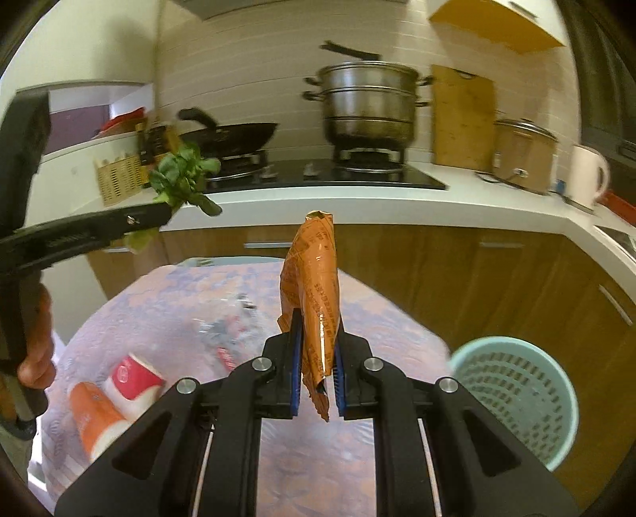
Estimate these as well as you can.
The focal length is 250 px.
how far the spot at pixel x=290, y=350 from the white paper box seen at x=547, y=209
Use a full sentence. I can't spot any white paper box.
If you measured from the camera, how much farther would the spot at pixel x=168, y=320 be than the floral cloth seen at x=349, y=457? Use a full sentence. The difference in camera distance, the spot at pixel x=168, y=320 minus the floral cloth seen at x=349, y=457, is 146 millimetres.
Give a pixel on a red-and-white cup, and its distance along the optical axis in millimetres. x=133, y=377, 184 millimetres
